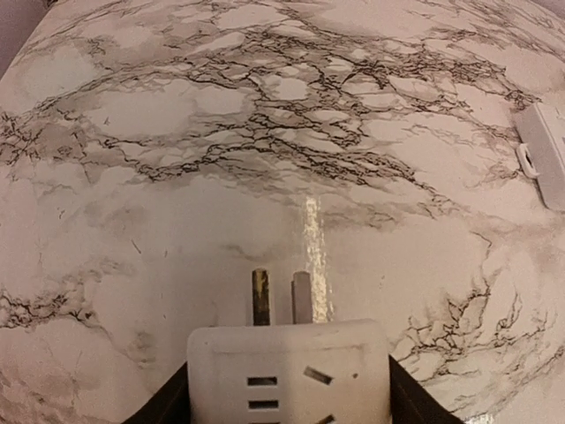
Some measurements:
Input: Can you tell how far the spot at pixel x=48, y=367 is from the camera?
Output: about 108 millimetres
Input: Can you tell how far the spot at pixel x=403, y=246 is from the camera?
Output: about 144 millimetres
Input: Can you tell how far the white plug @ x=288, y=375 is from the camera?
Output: about 68 millimetres
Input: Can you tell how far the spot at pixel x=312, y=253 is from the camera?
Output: about 140 millimetres
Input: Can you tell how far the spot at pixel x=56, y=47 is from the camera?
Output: about 198 millimetres
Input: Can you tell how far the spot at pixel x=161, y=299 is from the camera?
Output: about 128 millimetres
